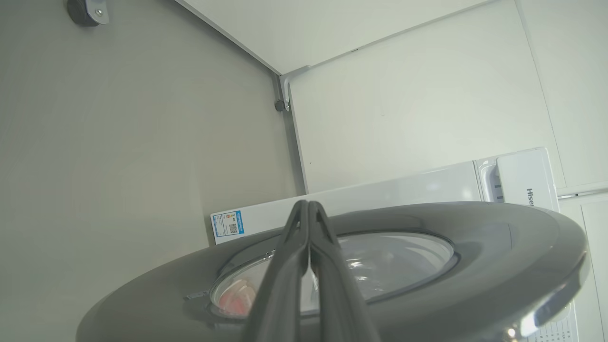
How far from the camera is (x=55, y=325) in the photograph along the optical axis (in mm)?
337
